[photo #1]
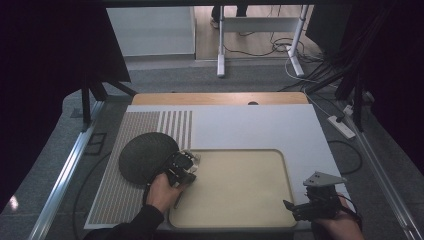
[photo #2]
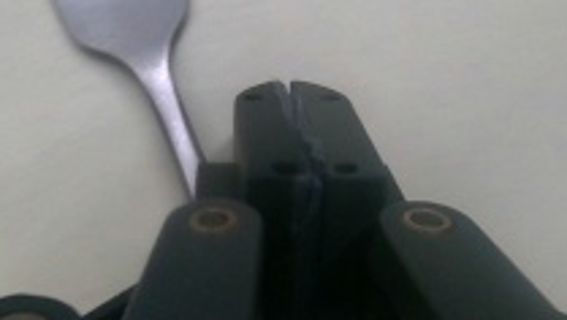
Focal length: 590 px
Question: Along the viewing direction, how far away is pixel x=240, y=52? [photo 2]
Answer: 11.3 cm from the camera.

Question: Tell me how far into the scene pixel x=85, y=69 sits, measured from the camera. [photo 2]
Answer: Close to 10.8 cm.

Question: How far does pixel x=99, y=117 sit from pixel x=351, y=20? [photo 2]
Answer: I'd say 5.2 cm.

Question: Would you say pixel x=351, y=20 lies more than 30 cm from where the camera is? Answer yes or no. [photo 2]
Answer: no

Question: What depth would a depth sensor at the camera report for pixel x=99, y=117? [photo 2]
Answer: That's 10.8 cm.

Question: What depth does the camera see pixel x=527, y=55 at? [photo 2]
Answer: Depth: 12.3 cm.

